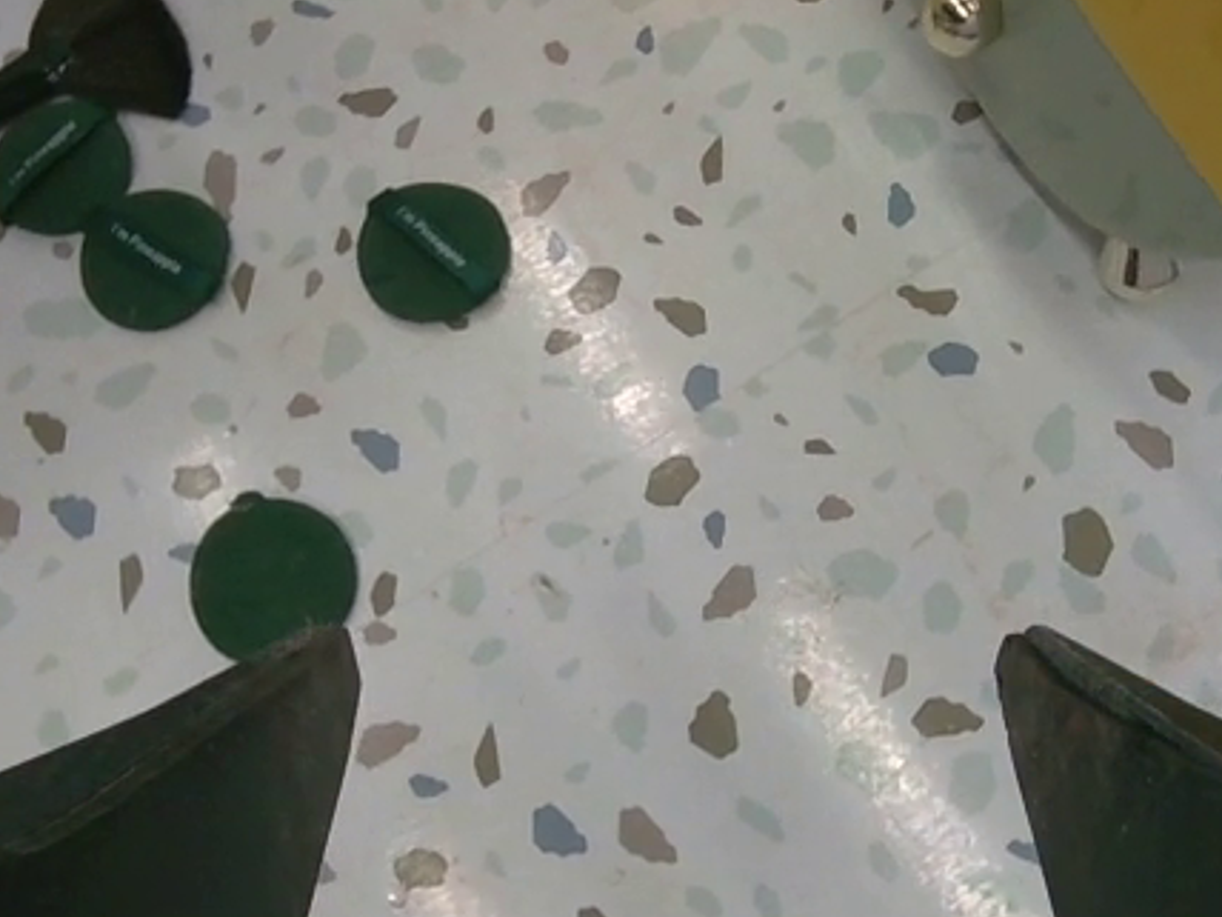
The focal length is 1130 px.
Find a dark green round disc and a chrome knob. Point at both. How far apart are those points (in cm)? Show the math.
Dark green round disc: at (269, 567), depth ≈ 35.3 cm
Chrome knob: at (960, 18), depth ≈ 32.0 cm
Difference in the image plane ≈ 26.3 cm
Depth difference = 35.3 − 32.0 = 3.3 cm
Total distance = √(difference in the image plane² + depth difference²) = √(26.3² + 3.3²) = 26.5 cm
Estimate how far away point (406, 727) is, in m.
0.345
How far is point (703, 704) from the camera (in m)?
0.342
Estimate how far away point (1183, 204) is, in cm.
28.3
